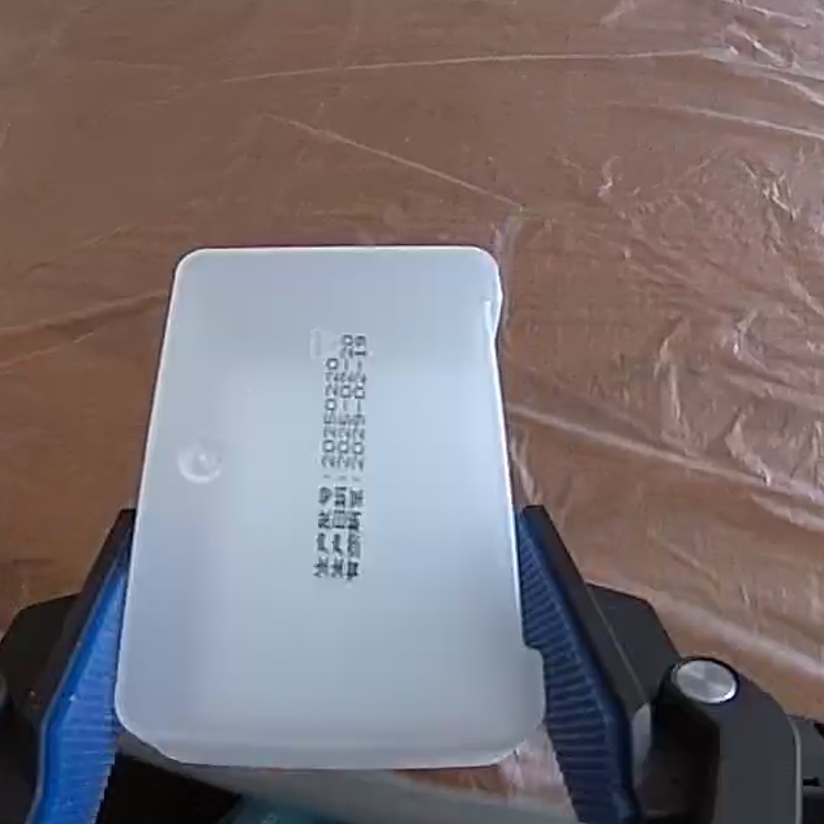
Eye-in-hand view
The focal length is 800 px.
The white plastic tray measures 52 millimetres across.
